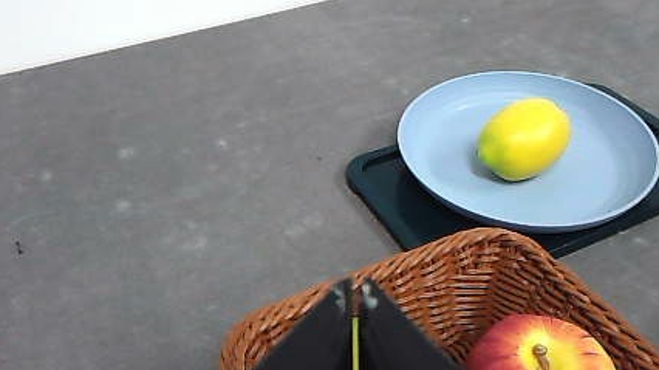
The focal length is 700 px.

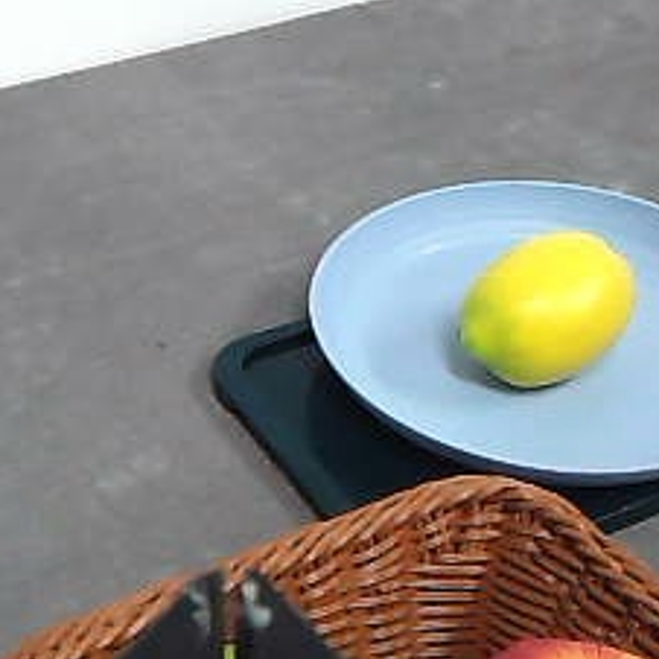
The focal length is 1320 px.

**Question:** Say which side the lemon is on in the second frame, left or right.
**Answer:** Right

